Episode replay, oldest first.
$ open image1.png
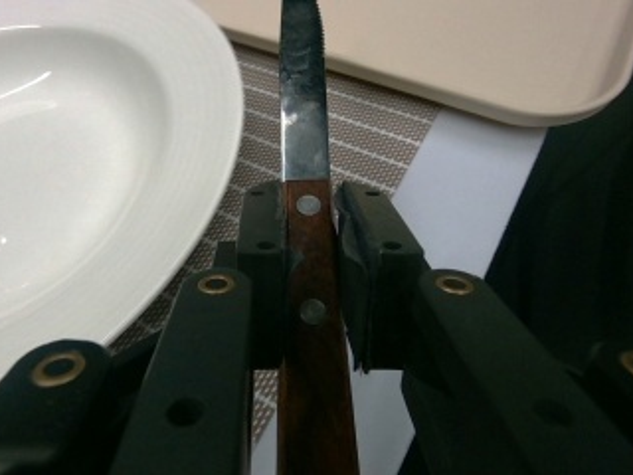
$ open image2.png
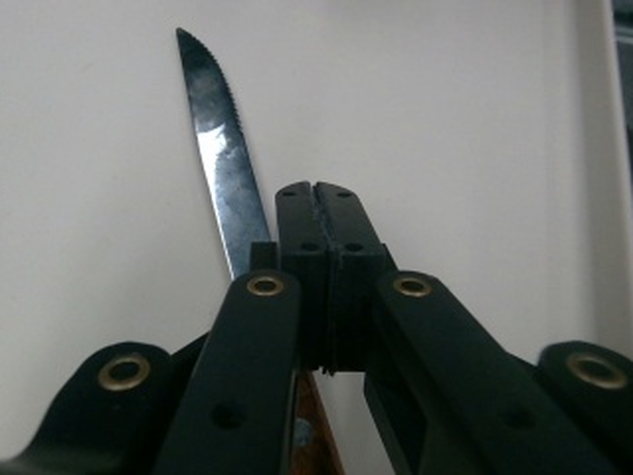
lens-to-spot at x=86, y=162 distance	14 cm
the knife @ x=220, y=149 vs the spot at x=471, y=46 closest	The knife @ x=220, y=149
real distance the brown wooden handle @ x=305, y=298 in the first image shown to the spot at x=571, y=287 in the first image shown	11 cm
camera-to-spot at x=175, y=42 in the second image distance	16 cm
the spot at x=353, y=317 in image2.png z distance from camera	9 cm
